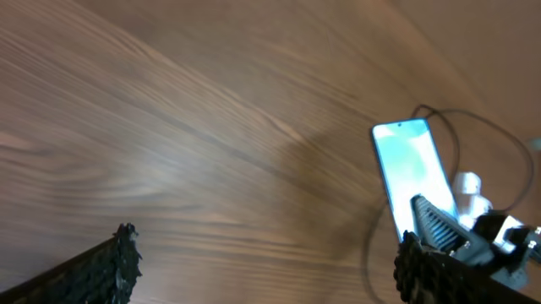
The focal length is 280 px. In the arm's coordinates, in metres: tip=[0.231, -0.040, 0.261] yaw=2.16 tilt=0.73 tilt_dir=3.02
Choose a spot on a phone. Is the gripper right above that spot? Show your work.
Phone: at (414, 176)
Going straight down, the gripper lands at: (154, 193)
Offset right in the image: about 0.248 m
Offset up in the image: about 0.023 m
Image right, in the arm's axes = (cos(yaw), sin(yaw)) = (cos(2.16), sin(2.16)) = (-0.556, 0.831)
Image up, in the arm's axes = (-sin(yaw), cos(yaw)) = (-0.831, -0.556)
Move = offset right * image right + offset up * image up = 0.248 * (-0.556, 0.831) + 0.023 * (-0.831, -0.556) = (-0.157, 0.193) m
Target = tip + move = (0.231, -0.040) + (-0.157, 0.193) = (0.074, 0.153) m
Length of the move = sqrt((-0.157)^2 + 0.193^2) = 0.249 m
Lined up (within 0.02 m)? 0.249 >= 0.02, so no
